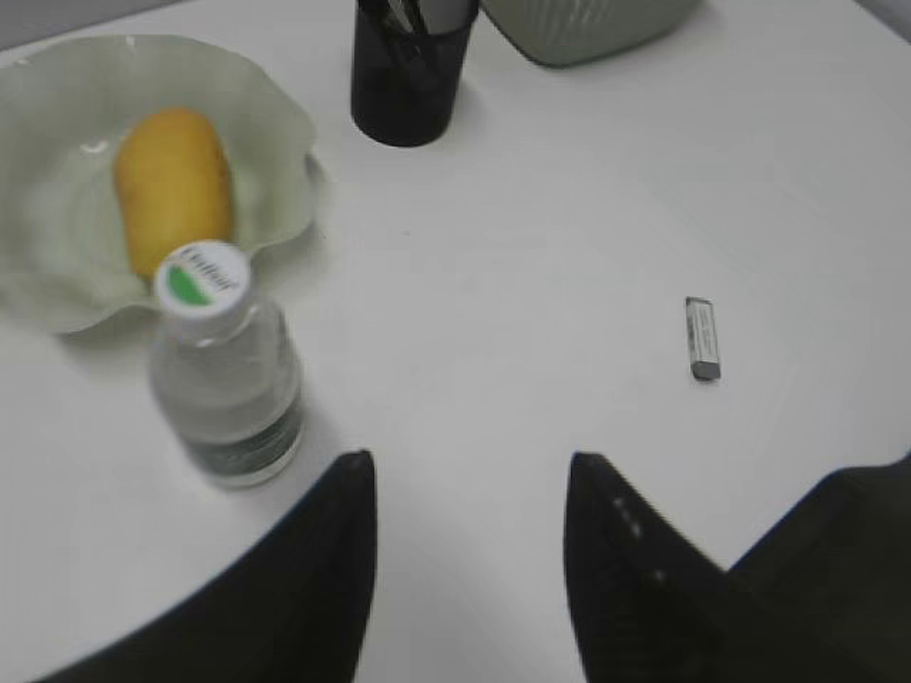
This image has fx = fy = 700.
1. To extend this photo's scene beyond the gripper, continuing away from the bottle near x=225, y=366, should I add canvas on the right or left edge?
right
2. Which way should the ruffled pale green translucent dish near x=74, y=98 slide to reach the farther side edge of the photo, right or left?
right
